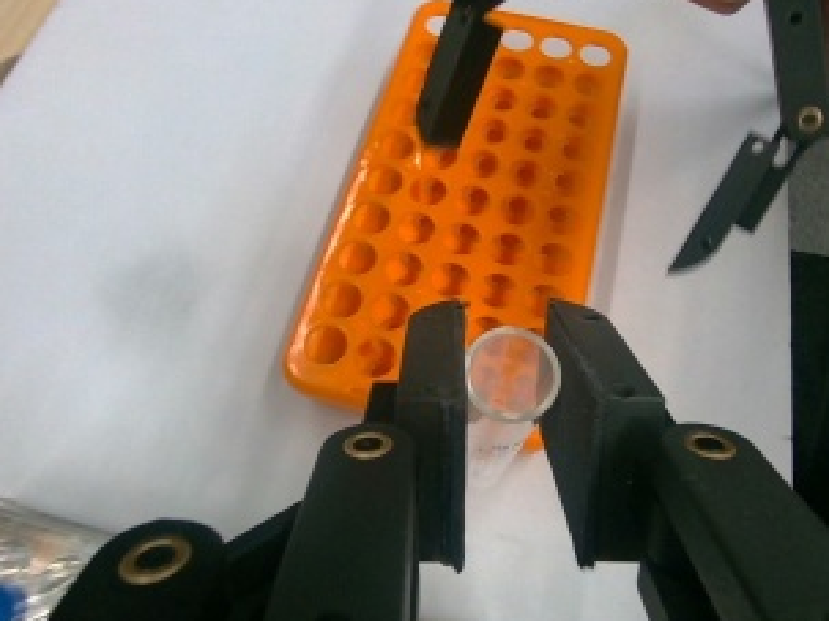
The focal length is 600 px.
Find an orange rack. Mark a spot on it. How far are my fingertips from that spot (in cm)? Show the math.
Where the fingertips would meet: at (499, 351), depth ≈ 11.4 cm
Orange rack: at (466, 222), depth ≈ 28.7 cm
Forward = object depth - fingertip depth = 28.7 - 11.4 = 17.3 cm
Right of the fingertips ≈ -0.1 cm
Down from the fingertips ≈ -5.1 cm
Straight-line distance = √(forward² + right² + down²) = √(17.3² + (-0.1)² + (-5.1)²) = 18.0 cm
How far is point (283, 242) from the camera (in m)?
0.338
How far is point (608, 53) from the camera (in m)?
0.335
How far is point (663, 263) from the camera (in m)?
0.334
